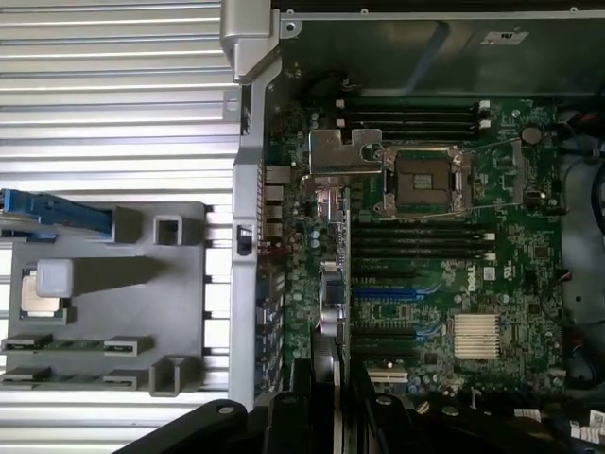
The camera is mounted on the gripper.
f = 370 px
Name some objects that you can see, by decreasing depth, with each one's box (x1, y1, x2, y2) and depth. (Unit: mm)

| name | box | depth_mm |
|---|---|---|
| blue component | [352, 284, 441, 300] | 382 |
| green motherboard | [267, 99, 565, 394] | 381 |
| blue component | [416, 323, 441, 341] | 378 |
| silver heatsink | [455, 314, 500, 360] | 371 |
| blue component | [2, 189, 112, 236] | 284 |

